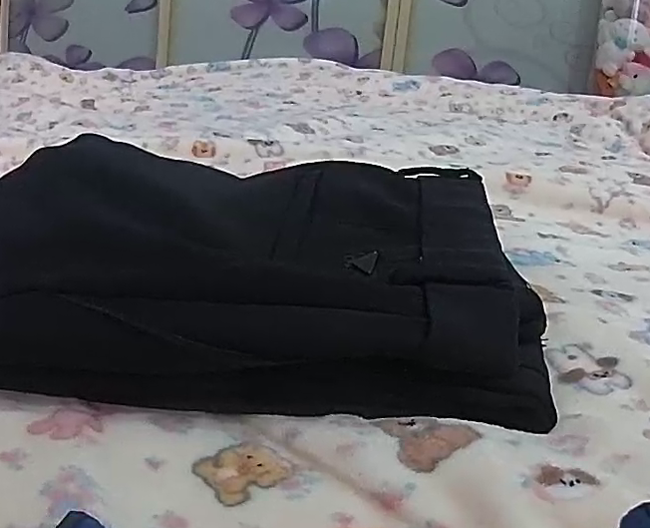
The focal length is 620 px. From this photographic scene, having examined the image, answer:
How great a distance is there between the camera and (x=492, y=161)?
2.303 feet

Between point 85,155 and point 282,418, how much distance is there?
0.229 metres

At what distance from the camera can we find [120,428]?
0.733ft

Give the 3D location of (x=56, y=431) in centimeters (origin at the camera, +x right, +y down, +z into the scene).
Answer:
(-10.4, 6.1, 21.5)

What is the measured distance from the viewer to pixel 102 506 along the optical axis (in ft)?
0.590

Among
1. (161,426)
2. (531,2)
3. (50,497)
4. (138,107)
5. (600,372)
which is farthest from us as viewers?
(531,2)

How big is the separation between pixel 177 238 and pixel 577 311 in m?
0.220

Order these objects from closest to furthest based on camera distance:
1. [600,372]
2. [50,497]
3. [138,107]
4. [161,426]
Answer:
[50,497]
[161,426]
[600,372]
[138,107]

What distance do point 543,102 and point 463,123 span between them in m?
0.293

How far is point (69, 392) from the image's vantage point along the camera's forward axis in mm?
232

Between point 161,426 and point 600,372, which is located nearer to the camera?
point 161,426

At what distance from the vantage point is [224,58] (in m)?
2.226

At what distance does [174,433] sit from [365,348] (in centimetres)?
8.1

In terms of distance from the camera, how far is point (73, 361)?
228 millimetres

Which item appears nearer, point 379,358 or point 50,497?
point 50,497

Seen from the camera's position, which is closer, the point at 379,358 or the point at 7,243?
the point at 379,358

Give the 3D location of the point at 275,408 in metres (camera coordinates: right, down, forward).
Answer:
(-0.020, 0.057, 0.238)

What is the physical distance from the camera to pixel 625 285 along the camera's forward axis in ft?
1.232

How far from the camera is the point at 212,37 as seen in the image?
2199mm

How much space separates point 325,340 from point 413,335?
0.034 m

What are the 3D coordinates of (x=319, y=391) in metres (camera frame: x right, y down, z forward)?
(-0.002, 0.049, 0.236)

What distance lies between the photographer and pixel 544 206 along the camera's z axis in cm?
52.0

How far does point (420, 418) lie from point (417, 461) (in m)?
0.030
